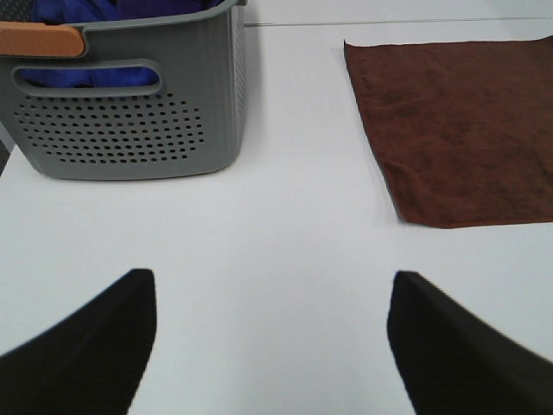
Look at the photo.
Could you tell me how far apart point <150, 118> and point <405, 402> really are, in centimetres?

roughly 32.3 cm

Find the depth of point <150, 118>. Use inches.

Roughly 15.8 in from the viewpoint.

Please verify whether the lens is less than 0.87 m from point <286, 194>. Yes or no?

Yes

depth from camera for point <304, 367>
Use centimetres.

It's about 34.8 cm away.

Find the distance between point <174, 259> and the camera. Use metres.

Estimated at 0.411 m.

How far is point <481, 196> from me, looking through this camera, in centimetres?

46.3 cm, roughly.

